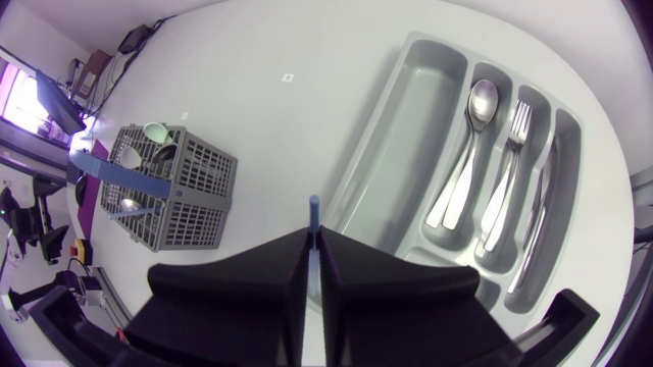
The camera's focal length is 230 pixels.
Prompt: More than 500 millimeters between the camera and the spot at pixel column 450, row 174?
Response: No

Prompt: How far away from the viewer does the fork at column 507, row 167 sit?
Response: 215 millimeters from the camera.

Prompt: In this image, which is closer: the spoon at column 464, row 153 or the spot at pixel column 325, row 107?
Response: the spoon at column 464, row 153

